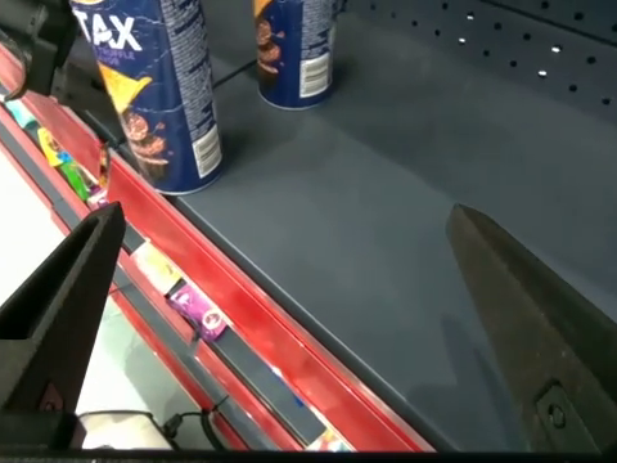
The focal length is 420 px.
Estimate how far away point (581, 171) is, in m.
0.292
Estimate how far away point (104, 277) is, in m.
0.109
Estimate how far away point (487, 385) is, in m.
0.214
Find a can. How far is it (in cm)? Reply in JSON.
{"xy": [295, 21], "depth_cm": 28.4}
